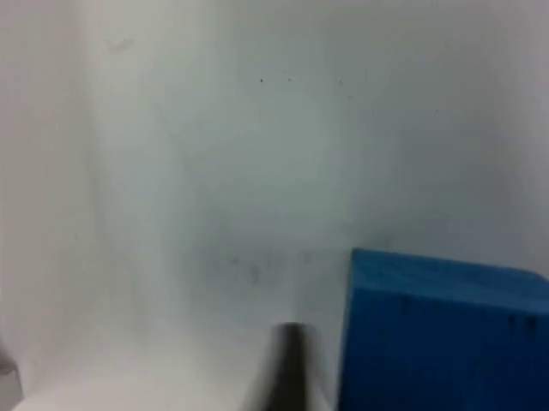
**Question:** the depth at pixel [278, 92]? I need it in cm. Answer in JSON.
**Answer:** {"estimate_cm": 14.3}

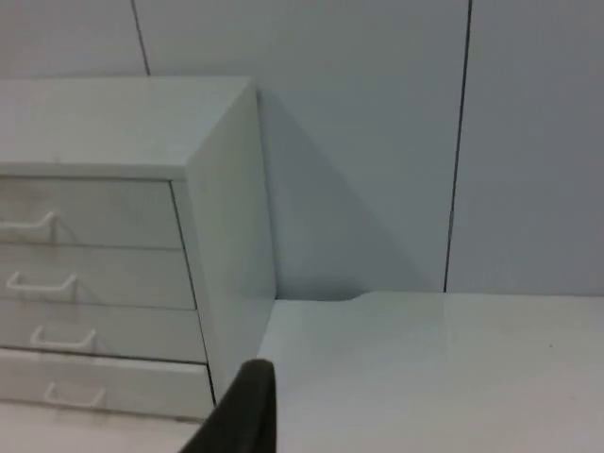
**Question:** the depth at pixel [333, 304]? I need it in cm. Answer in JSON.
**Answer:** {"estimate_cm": 87.2}

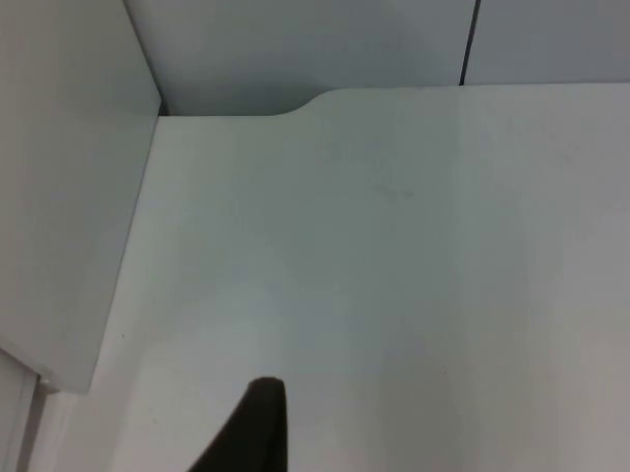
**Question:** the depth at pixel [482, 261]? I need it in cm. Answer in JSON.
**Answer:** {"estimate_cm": 45.6}

